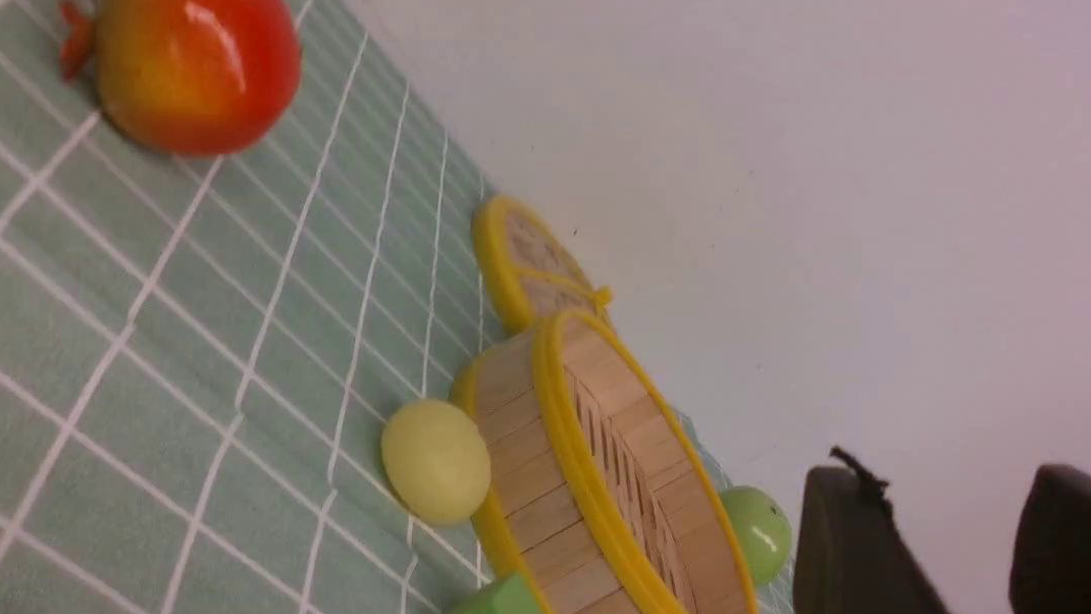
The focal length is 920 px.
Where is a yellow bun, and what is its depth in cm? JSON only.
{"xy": [436, 459], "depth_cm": 38.4}
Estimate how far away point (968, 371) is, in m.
0.938
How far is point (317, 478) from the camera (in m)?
0.346
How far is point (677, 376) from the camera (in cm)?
92.0
